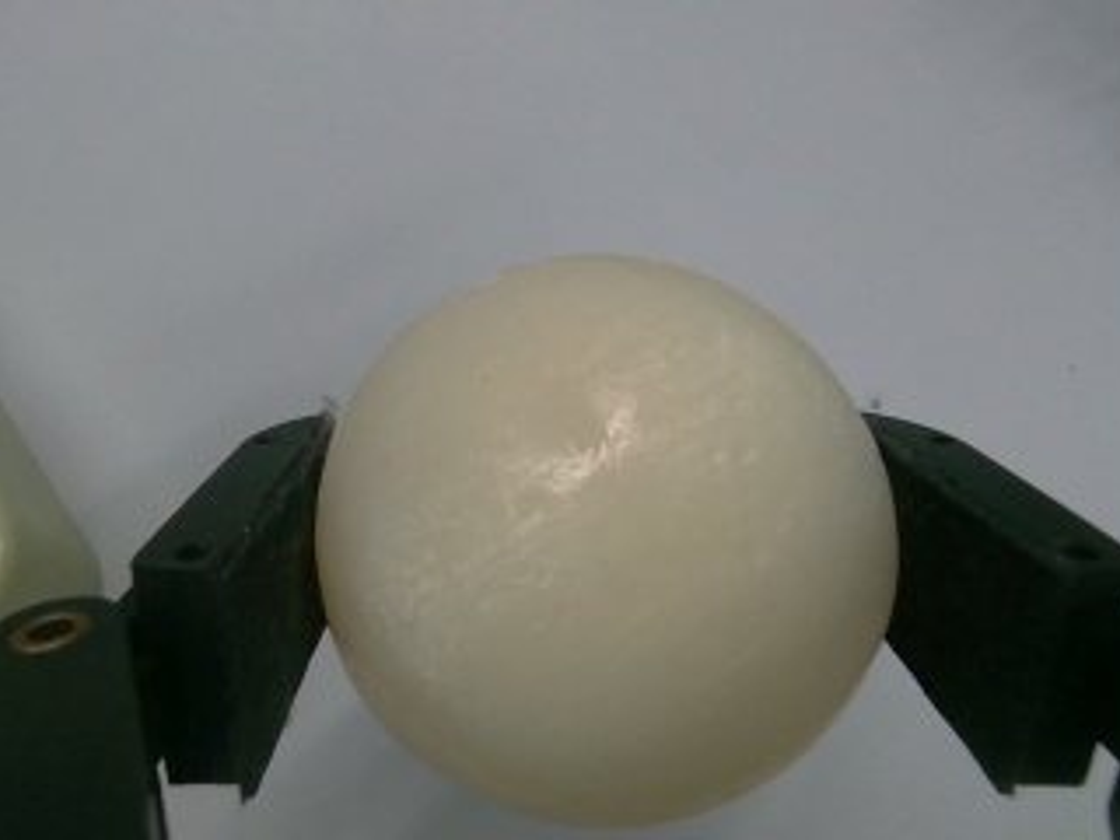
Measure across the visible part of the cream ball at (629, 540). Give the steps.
True size ≈ 6.1 cm
Edges: (320, 540), (894, 540)
Apparent size = 894 − 320 = 574 px
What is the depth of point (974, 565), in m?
0.07
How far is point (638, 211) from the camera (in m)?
0.22
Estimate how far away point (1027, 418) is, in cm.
19.1
